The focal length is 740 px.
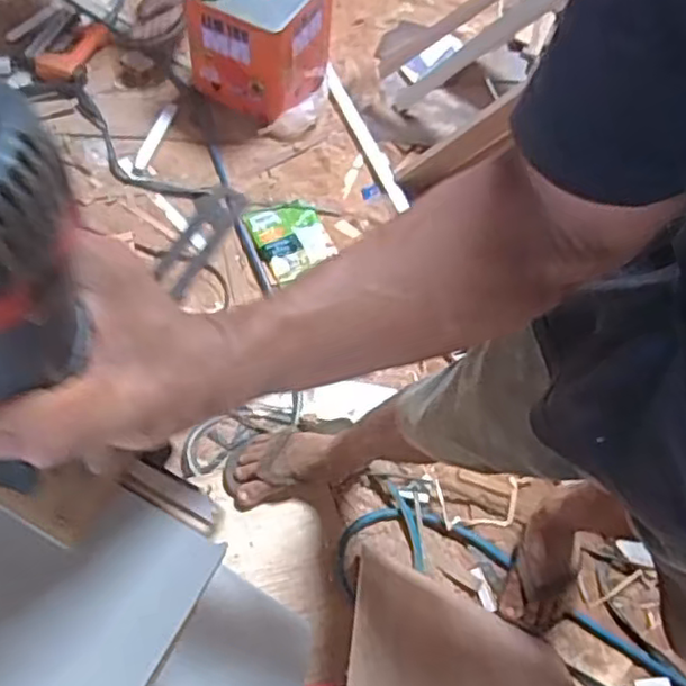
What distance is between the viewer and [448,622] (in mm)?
1043

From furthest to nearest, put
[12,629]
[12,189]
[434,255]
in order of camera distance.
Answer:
[434,255] → [12,629] → [12,189]

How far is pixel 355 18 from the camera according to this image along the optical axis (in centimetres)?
183.9

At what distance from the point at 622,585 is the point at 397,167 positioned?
2.923ft

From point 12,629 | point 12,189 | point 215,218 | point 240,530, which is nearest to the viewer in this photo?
point 12,189

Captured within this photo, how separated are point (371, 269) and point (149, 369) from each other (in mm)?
132

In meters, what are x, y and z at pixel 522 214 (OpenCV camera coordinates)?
(0.092, -0.067, 0.401)

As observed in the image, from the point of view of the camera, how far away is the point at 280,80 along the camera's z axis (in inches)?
61.60

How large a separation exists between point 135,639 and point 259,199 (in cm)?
126.5

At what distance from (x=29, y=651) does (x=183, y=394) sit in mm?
137

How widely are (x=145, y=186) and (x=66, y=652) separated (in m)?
1.297

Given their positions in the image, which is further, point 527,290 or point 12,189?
point 527,290

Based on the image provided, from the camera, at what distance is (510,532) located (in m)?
1.258

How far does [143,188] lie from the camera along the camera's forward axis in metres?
1.494

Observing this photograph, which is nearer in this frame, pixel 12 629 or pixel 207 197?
pixel 12 629

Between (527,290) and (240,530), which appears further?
(240,530)

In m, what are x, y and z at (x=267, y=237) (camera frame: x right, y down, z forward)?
(-0.153, -0.208, 1.461)

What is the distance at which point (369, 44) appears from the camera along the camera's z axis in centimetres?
178.8

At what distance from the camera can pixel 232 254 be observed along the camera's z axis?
142.7 centimetres

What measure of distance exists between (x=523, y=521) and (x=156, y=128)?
106.6cm

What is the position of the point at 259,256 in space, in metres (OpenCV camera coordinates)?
(-0.166, -0.168, 1.442)

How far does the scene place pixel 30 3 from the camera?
1743 millimetres

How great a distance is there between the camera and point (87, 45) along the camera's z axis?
1.667m
